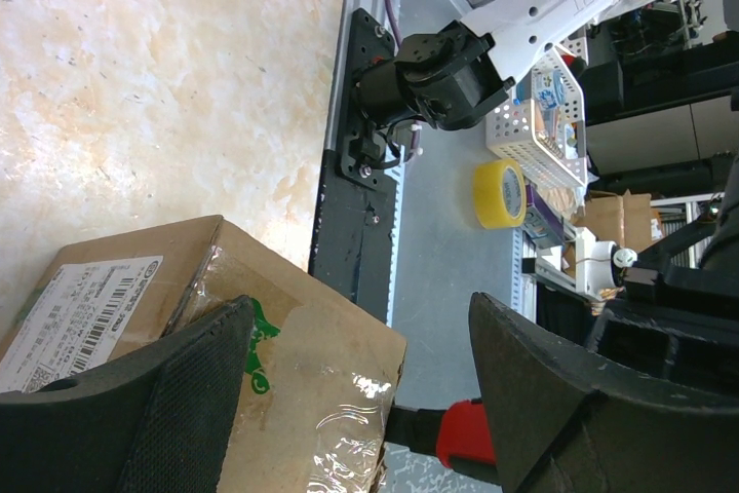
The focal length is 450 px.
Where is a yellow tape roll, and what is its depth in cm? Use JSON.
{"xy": [498, 182], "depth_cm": 66.1}
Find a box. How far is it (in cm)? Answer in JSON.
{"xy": [129, 285], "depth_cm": 16.9}
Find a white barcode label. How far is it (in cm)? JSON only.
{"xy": [84, 307], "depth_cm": 18.6}
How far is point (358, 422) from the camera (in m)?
0.193
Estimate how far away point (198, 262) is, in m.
0.144
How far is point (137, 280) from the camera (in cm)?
16.7
